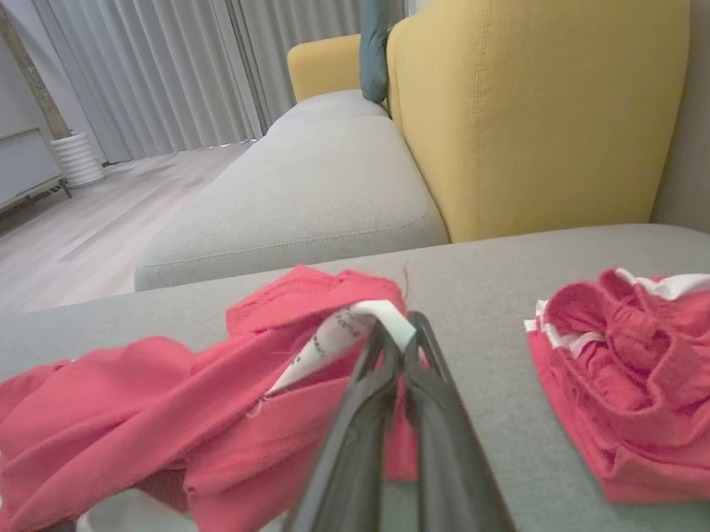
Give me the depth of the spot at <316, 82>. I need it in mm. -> 2660 mm
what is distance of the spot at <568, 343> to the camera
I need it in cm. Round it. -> 24 cm
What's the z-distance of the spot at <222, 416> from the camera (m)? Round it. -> 0.13 m
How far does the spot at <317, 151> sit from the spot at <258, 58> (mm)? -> 2933 mm
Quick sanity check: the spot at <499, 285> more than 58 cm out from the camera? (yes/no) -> no
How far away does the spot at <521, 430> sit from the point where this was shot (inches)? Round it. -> 8 in
